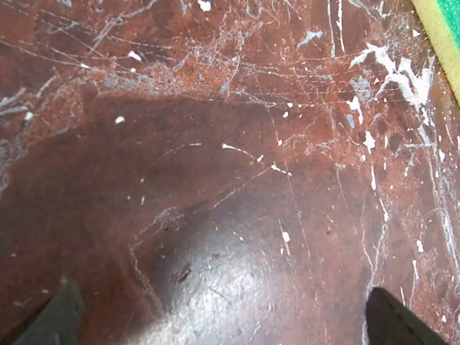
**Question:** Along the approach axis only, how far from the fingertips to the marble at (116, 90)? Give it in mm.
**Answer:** Looks like 53mm.

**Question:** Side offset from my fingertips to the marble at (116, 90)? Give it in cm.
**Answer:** Something like 4.1cm left.

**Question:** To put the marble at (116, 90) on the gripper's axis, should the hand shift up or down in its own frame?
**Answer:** It's up in the gripper's frame.

